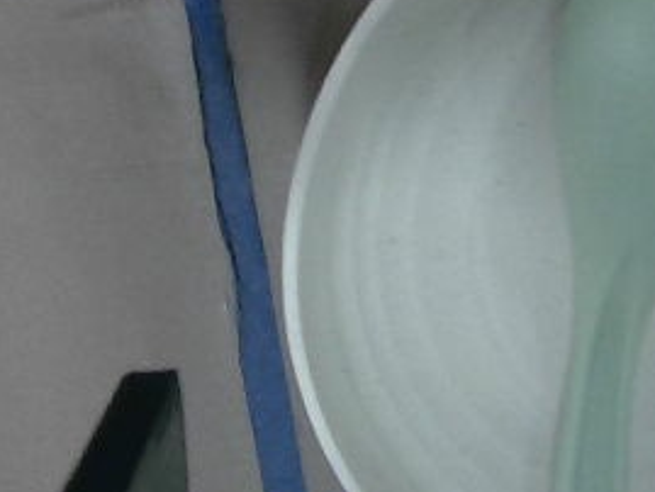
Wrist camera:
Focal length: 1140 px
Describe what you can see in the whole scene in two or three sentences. A round, whitish dish with a pale rim fills much of the right side, with a translucent green shape across its far right. To its left, a strip of what looks like blue tape runs down a plain greyish-brown surface. A dark, angular piece, probably part of your gripper, pokes in at the bottom left.
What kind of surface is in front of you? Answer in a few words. A plain greyish-brown surface.
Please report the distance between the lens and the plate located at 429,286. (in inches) Maybe 10.1 inches.
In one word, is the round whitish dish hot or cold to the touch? Unknown
